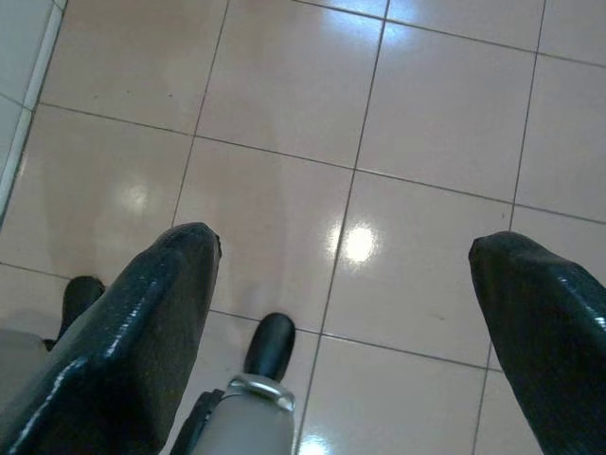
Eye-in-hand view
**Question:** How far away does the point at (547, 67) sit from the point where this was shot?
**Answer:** 0.752 m

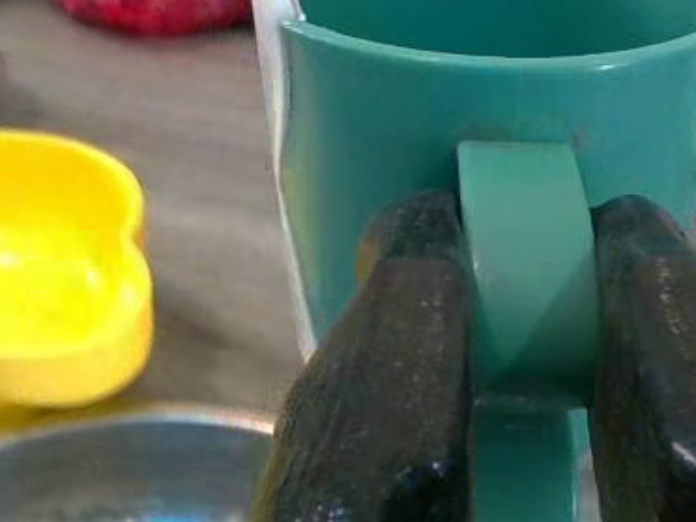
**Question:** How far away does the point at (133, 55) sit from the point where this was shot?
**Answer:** 0.484 m

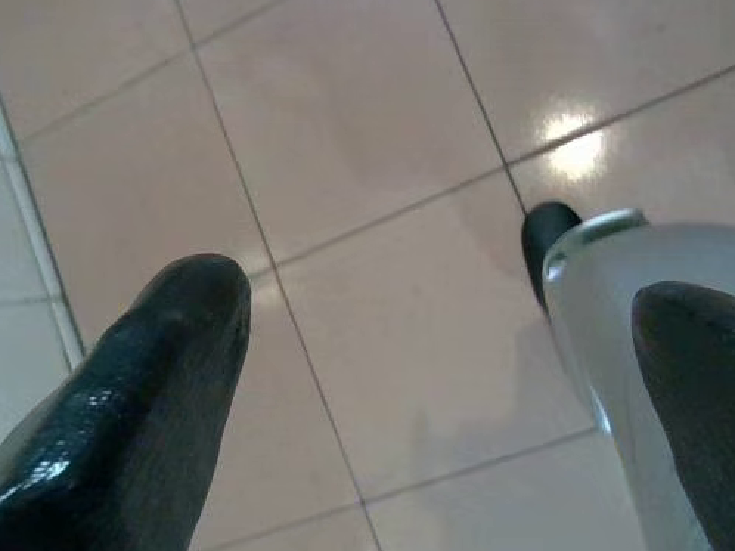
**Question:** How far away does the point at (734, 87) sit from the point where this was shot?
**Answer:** 0.563 m

